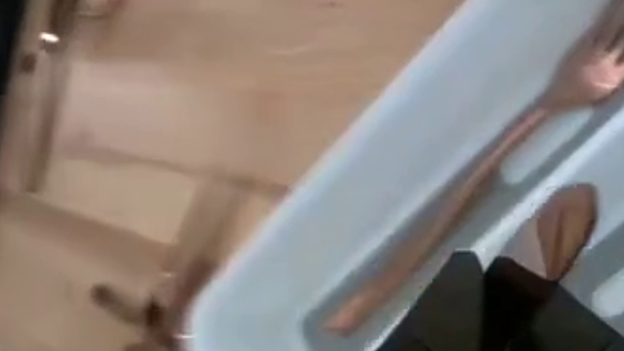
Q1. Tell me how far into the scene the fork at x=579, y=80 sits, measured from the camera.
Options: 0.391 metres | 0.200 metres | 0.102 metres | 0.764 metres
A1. 0.200 metres

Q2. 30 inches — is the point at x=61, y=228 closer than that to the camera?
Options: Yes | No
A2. Yes

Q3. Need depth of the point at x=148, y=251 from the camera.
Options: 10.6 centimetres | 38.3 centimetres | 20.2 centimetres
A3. 38.3 centimetres

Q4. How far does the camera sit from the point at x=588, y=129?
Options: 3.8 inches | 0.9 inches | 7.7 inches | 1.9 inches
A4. 7.7 inches

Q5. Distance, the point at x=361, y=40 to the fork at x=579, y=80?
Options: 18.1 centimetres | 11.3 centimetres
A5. 11.3 centimetres

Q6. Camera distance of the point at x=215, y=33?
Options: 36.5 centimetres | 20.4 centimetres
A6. 36.5 centimetres

